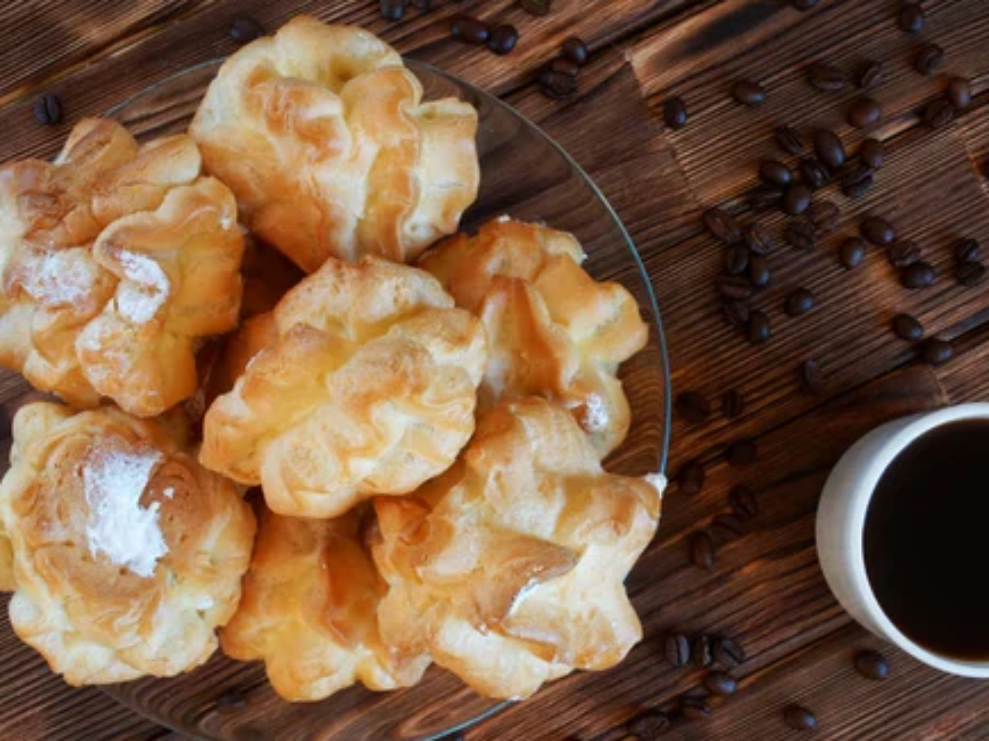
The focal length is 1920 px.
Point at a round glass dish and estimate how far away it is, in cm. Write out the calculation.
Position in the image: (235, 683)
Edge pixels: (160, 723), (549, 137)
Span in the image = sqrt((549 - 160)^2 + (723 - 137)^2) = 703 px
Real span ≈ 20.8 cm
Depth = focal length * real span / span in the image = 1920 * 20.8 / 703 = 56.8 cm
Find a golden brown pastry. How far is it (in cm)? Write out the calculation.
Position in the image: (107, 544)
Edge pixels: (12, 458), (214, 639)
Span in the image = sqrt((214 - 12)^2 + (639 - 458)^2) = 271 px
Real span ≈ 7.1 cm
Depth = focal length * real span / span in the image = 1920 * 7.1 / 271 = 50.3 cm
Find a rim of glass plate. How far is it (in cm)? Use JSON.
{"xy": [665, 408], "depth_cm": 56.6}
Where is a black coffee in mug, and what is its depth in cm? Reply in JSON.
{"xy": [981, 539], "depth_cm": 59.1}
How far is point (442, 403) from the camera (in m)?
0.48
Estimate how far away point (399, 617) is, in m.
0.51
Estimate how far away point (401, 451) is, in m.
0.49
